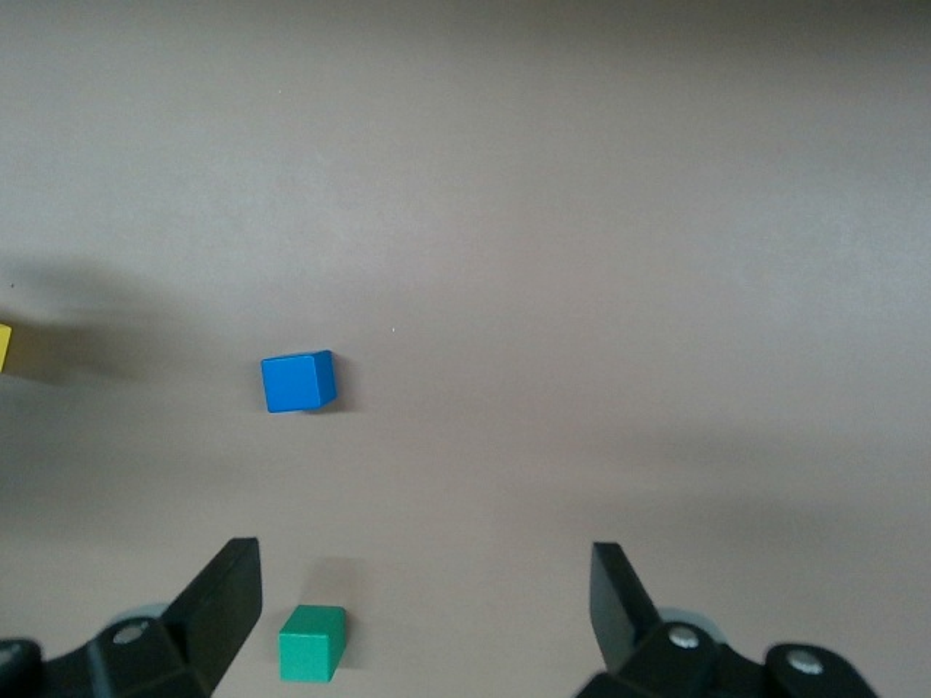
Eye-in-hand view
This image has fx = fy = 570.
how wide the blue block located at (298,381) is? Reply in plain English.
I'd put it at 6.2 cm.
